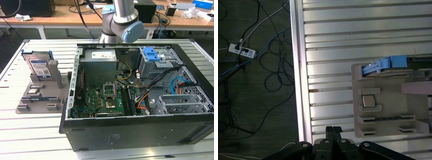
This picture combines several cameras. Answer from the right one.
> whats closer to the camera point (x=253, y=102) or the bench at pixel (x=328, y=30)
bench at pixel (x=328, y=30)
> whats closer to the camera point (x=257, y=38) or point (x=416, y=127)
point (x=416, y=127)
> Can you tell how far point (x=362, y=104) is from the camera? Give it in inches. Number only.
14.4
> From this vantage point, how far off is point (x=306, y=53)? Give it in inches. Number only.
15.0
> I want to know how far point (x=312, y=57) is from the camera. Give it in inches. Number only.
15.0
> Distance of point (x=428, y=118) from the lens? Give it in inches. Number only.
14.8
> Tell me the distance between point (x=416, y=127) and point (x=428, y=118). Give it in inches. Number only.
1.9
